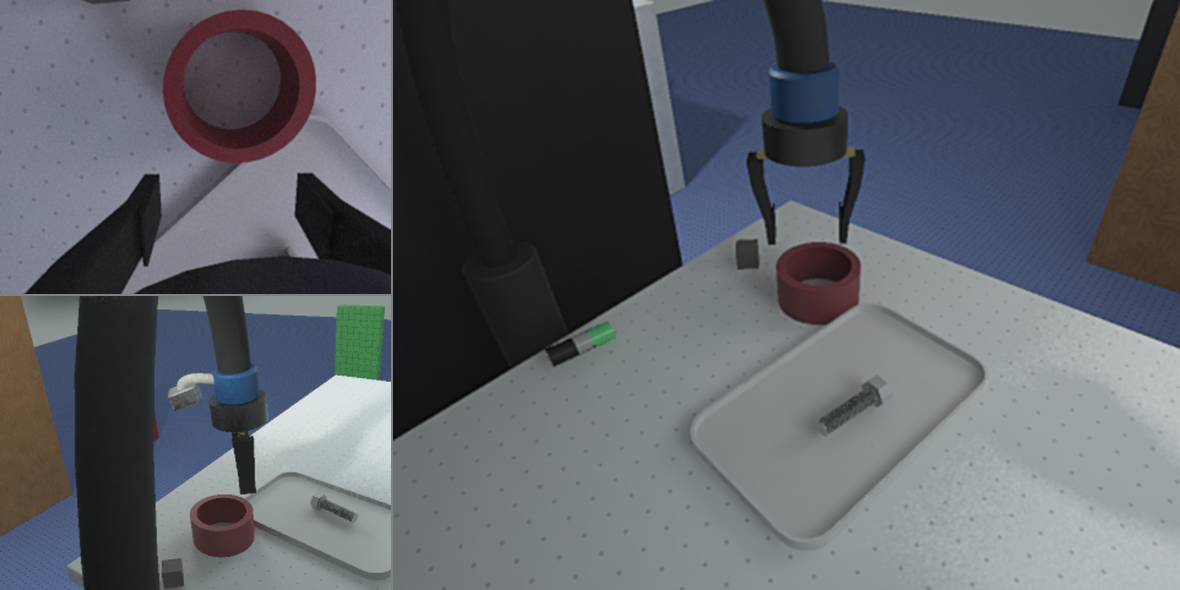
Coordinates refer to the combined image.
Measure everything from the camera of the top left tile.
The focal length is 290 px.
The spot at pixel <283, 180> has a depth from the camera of 25.2 centimetres.
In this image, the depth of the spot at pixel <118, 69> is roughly 22.8 centimetres.
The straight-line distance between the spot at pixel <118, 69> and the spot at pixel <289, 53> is 12.9 centimetres.
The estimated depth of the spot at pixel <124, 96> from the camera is 23.5 centimetres.
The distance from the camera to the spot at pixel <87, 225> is 27.6 centimetres.
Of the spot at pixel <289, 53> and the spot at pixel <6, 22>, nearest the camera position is the spot at pixel <289, 53>.
